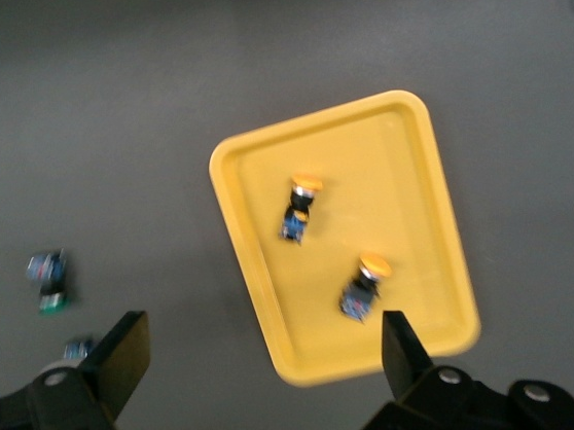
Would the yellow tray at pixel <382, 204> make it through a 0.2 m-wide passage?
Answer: no
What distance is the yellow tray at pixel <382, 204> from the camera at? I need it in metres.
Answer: ~0.510 m
